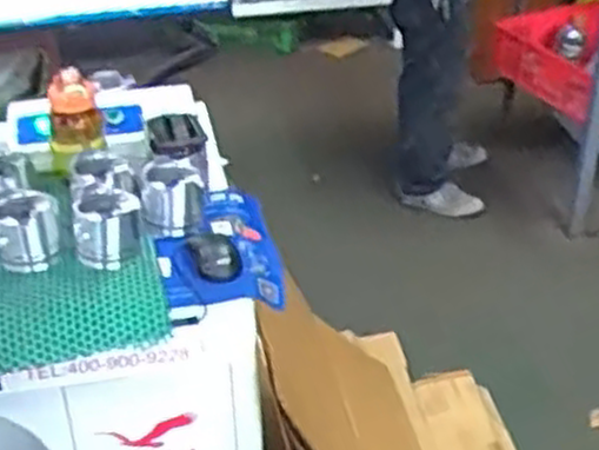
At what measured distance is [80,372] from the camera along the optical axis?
1.236 metres

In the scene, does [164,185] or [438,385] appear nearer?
[164,185]

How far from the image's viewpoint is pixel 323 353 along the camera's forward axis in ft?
7.248

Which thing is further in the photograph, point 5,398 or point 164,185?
point 164,185

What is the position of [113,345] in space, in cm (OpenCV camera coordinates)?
(-25.2, 16.4, 123.4)

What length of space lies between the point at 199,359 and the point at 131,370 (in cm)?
9.7

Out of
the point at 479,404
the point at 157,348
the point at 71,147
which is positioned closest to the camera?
the point at 157,348

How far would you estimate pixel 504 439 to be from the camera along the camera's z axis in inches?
81.64

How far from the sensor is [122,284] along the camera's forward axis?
1.267 metres

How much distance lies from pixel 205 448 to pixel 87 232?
0.387 metres

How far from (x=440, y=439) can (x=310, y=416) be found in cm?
33.1

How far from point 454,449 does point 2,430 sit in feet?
3.264

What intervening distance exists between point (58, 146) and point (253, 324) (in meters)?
0.504

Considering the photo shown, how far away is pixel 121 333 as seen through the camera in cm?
123.1

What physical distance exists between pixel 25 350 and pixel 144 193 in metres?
0.299

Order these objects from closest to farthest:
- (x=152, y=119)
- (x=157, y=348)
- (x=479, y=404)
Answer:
(x=157, y=348) < (x=152, y=119) < (x=479, y=404)

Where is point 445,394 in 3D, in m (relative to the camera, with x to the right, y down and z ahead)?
(0.343, 0.398, 2.172)

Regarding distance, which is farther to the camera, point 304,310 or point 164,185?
point 304,310

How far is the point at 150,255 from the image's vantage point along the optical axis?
1.348 m

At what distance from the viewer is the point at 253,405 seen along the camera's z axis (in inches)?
53.87

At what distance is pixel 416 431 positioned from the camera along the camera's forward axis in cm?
213.6

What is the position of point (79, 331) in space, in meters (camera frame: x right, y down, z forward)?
(-0.299, 0.145, 1.235)

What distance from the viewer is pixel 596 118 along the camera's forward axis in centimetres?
259.8
